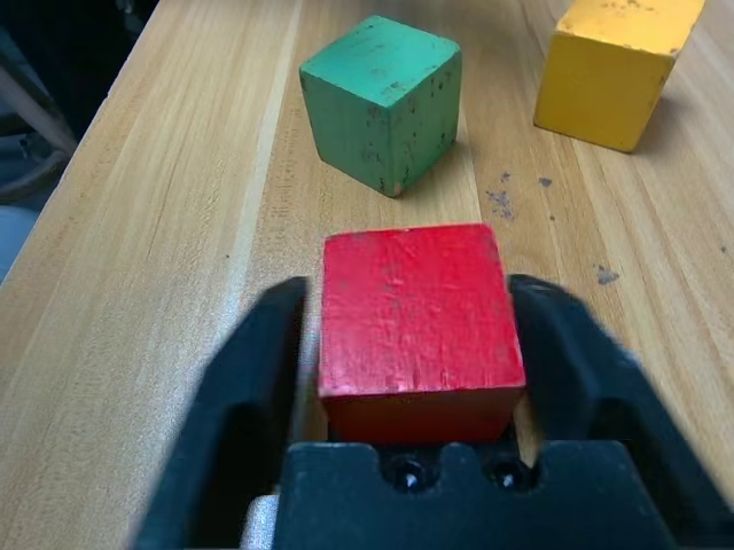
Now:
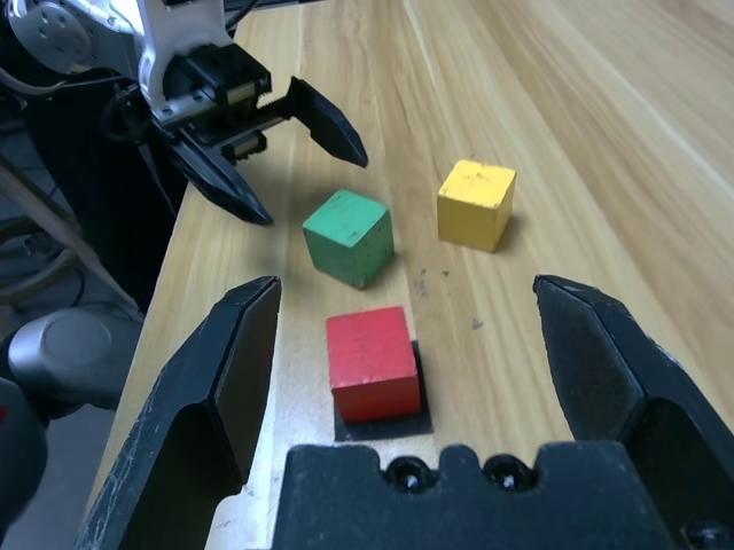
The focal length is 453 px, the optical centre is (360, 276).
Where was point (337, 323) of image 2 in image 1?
[348, 248]
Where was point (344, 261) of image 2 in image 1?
[371, 140]
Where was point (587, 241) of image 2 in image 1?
out of view
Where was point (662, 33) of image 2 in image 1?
out of view
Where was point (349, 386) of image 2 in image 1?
[364, 395]
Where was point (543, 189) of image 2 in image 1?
[713, 59]
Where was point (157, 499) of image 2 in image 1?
on the gripper
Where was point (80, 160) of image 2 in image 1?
[53, 34]
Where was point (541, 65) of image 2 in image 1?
out of view
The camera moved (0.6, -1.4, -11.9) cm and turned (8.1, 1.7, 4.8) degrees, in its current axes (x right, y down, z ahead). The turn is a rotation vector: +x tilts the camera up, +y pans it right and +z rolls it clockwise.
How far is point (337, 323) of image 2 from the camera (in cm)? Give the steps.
In image 1: (348, 248)
Lens distortion: small
With the camera's turn undone = (348, 248) rotated by (-8.1, -1.7, -4.8) degrees = (335, 314)
Disparity in y = 314 - 323 = -9 px, too small to triangulate
Depth by eye: about 22.3 cm
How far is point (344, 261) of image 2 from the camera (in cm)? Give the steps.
In image 1: (371, 140)
Lens distortion: small
With the camera's turn undone = (371, 140) rotated by (-8.1, -1.7, -4.8) degrees = (349, 207)
Disparity in y = 207 - 261 = -54 px
Pixels from centre = 207 - 276 = -69 px
Depth = (focal length * move down - pixels from centre * move ahead) / disparity = (453 * (-1.4) - (-69) * (-11.9)) / (-54) = (-634.2 - 821.1) / (-54) = -1455.3 / (-54) = 26.9 cm
